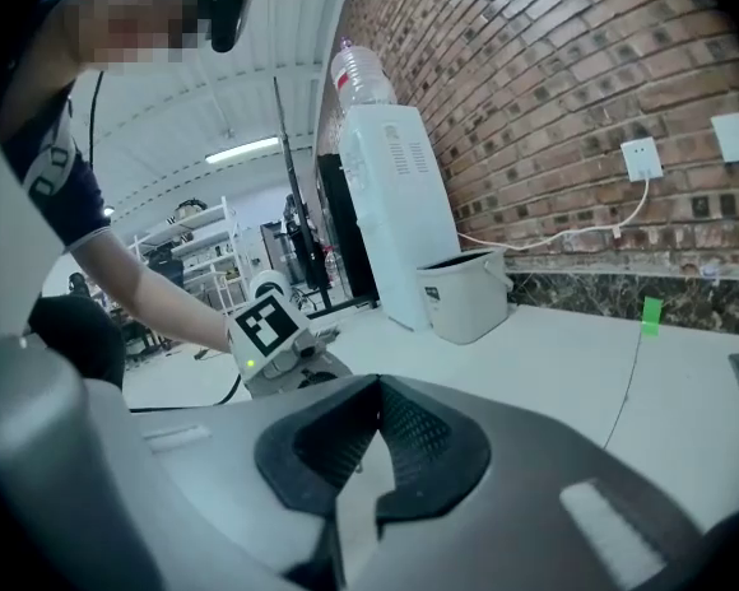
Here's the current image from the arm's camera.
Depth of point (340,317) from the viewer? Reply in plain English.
The distance from the camera to point (340,317) is 113.5 cm.
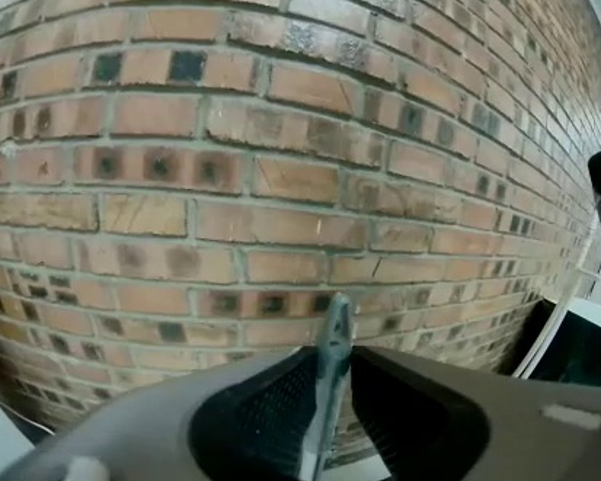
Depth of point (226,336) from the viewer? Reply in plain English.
The distance from the camera to point (226,336) is 32.3 cm.
